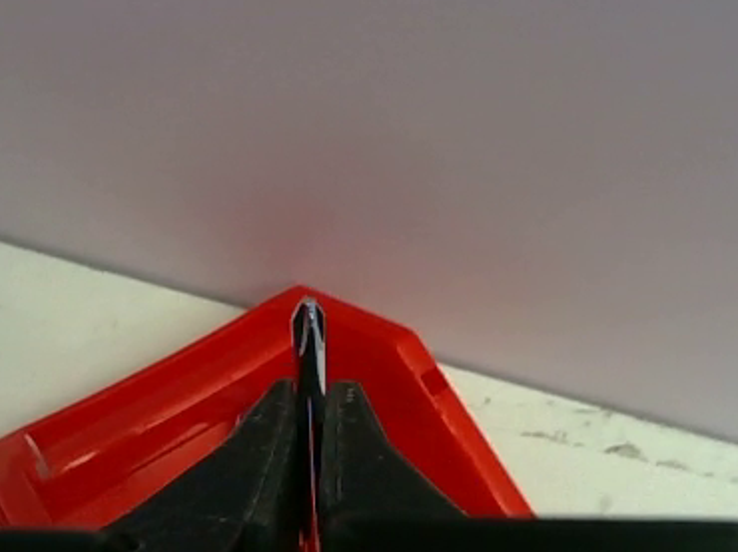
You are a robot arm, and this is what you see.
farther from viewpoint the surface at column 308, row 246 vs the surface at column 669, row 391: surface at column 669, row 391
depth at the surface at column 286, row 36 (centimeters): 16.6
depth to the surface at column 278, row 391 (centimeters): 13.6
the surface at column 2, row 6 camera distance (centimeters): 16.8
distance from the surface at column 669, row 391 to the surface at column 286, row 36 (centimeters): 21.8
more remote of the surface at column 485, row 341 and the surface at column 435, row 206: surface at column 485, row 341
